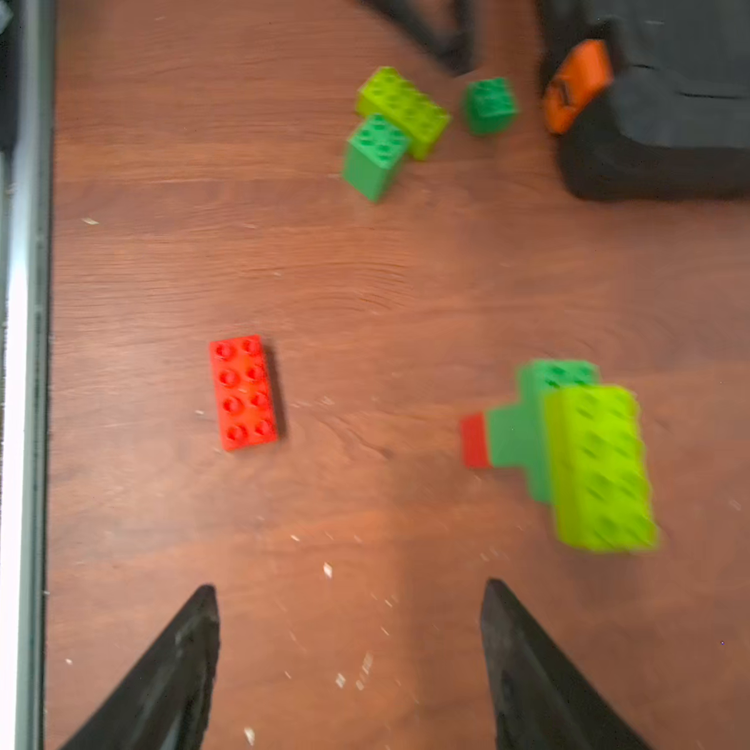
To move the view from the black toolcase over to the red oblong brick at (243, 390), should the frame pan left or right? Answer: left
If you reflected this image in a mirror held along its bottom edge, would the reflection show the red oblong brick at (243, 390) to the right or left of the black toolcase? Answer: left
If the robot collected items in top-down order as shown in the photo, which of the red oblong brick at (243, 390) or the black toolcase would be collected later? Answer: the red oblong brick
